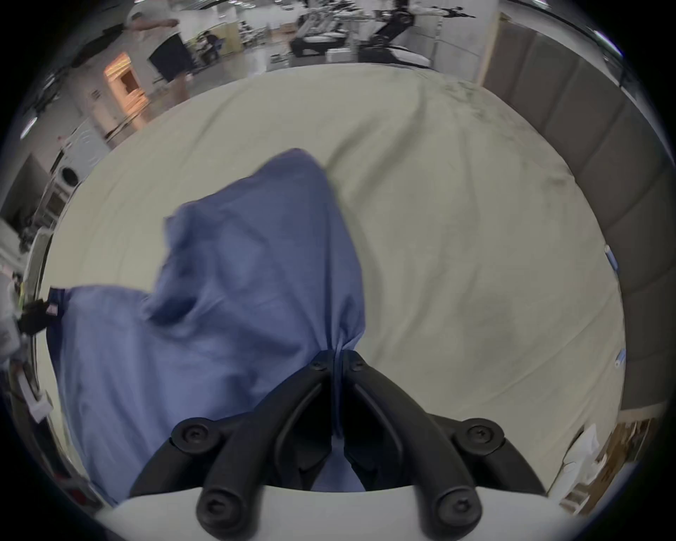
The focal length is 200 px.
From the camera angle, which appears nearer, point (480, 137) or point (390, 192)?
point (390, 192)

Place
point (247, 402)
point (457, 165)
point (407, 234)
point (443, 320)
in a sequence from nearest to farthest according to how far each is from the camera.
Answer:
point (247, 402)
point (443, 320)
point (407, 234)
point (457, 165)

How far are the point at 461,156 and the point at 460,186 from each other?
0.200 feet

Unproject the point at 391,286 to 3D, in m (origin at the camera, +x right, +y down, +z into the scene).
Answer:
(0.037, 0.011, 0.134)

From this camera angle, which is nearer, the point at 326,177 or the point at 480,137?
the point at 326,177

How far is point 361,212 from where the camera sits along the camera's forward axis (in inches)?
6.06

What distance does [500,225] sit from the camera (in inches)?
5.95

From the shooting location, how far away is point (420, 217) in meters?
0.153

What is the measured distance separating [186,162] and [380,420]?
0.334 metres

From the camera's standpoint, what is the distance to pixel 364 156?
178 millimetres

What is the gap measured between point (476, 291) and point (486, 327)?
29 mm

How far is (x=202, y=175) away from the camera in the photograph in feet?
0.597

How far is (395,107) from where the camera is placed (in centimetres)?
22.6

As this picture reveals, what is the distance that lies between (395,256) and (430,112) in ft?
0.888

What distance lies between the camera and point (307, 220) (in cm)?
13.9

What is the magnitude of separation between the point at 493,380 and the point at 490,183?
7.95 inches

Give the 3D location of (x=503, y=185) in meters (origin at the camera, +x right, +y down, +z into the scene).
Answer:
(0.197, -0.102, 0.171)

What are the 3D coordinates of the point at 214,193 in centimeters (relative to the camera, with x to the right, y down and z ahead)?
(-12.5, -7.9, 16.8)

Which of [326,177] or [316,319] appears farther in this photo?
[326,177]

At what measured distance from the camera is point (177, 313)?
11.8 cm

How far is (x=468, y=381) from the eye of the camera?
109 millimetres

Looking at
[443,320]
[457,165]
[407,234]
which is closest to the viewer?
[443,320]

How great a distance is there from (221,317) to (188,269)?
50mm
